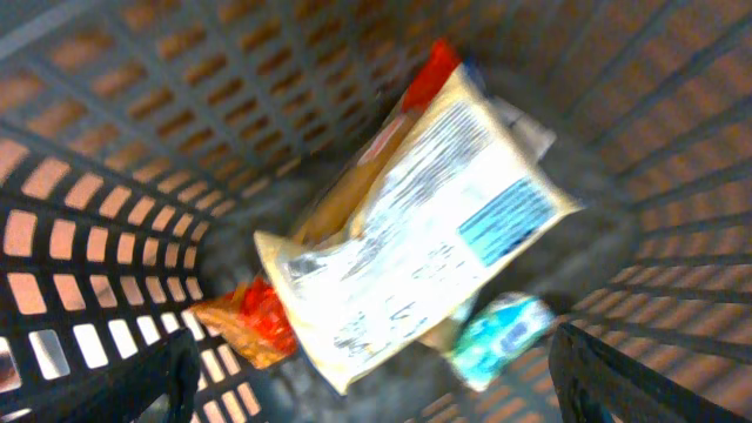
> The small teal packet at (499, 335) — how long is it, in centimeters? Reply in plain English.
Judging from the image, the small teal packet at (499, 335) is about 8.0 centimeters long.
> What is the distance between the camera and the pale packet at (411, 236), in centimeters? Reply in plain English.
The camera sees the pale packet at (411, 236) at a depth of 24.9 centimeters.
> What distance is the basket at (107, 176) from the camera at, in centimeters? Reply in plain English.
The basket at (107, 176) lies at roughly 23.5 centimeters from the camera.
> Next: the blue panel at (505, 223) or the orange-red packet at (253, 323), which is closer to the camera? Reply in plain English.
In the depth comparison of the blue panel at (505, 223) and the orange-red packet at (253, 323), the closer one is the blue panel.
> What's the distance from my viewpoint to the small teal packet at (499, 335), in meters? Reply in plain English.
The small teal packet at (499, 335) lies at roughly 0.269 meters from the camera.
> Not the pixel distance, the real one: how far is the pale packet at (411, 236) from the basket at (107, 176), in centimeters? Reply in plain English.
A straight line from the pale packet at (411, 236) to the basket at (107, 176) would be 19.4 centimeters long.
